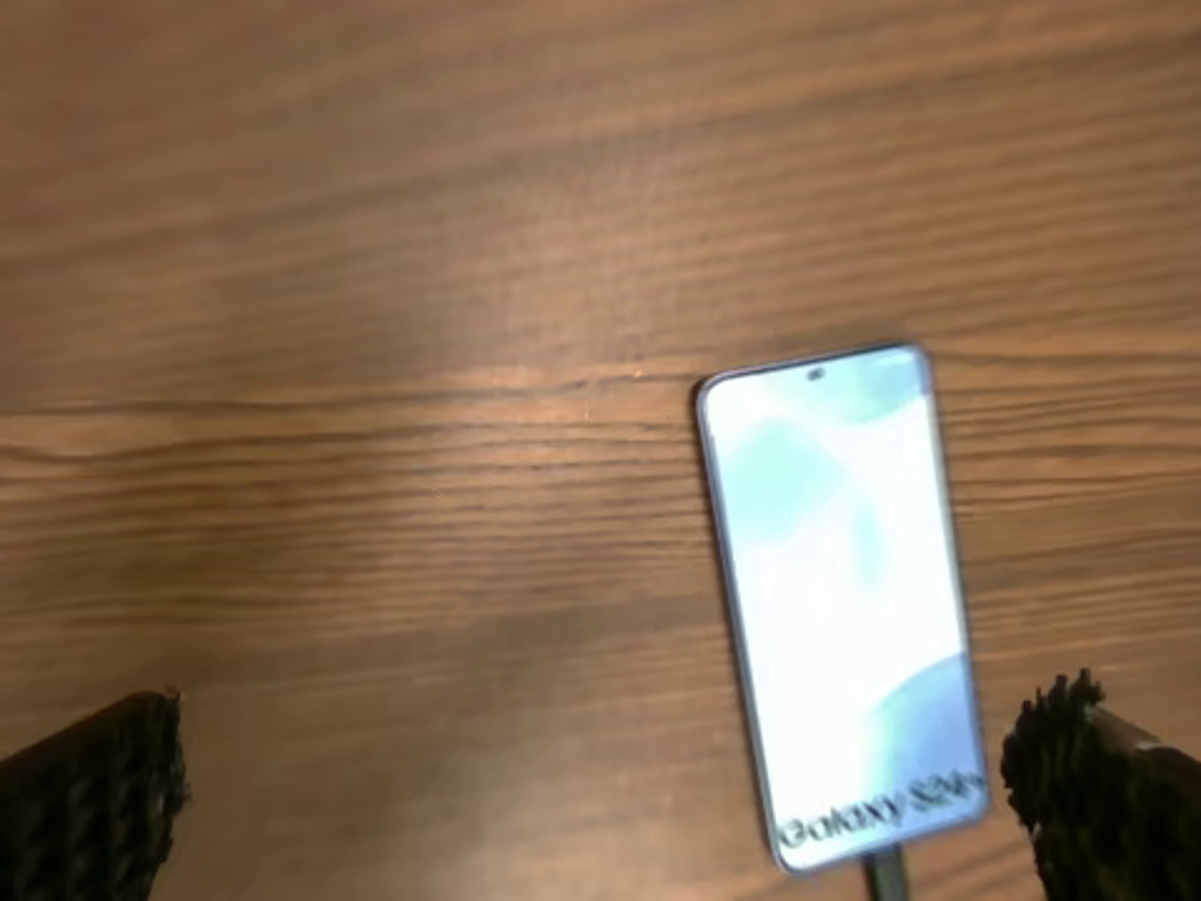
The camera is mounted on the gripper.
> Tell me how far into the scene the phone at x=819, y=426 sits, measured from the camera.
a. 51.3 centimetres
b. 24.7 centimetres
b
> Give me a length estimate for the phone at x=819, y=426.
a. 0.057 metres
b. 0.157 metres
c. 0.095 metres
b
